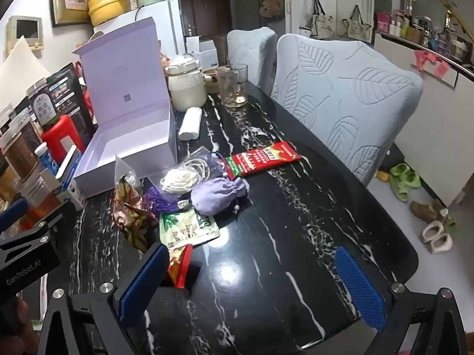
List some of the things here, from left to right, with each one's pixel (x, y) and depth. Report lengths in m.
- lavender gift box: [125, 81], 0.389 m
- brown gold snack wrapper: [136, 223], 0.213 m
- purple tassel: [153, 201], 0.286 m
- red snack packet: [180, 257], 0.216 m
- coiled white cable: [180, 179], 0.308 m
- white ceramic jar: [186, 86], 0.456 m
- white power bank: [189, 130], 0.413 m
- purple drawstring pouch: [210, 197], 0.263 m
- clear glass cup: [232, 79], 0.457 m
- red snack packet: [244, 163], 0.338 m
- light blue covered chair: [256, 49], 0.633 m
- light blue covered chair: [355, 100], 0.350 m
- green clog: [399, 169], 1.280 m
- green clog: [400, 189], 1.185 m
- green clog: [410, 178], 1.219 m

